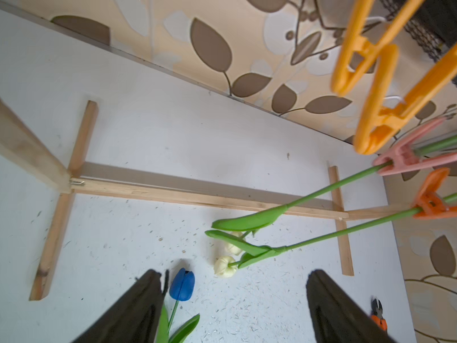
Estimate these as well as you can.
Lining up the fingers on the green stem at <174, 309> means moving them 97 mm to the left and 233 mm down.
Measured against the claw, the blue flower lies left.
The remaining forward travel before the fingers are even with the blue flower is 129 mm.
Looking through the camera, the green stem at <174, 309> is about 304 mm away.
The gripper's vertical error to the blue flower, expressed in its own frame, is 196 mm down.
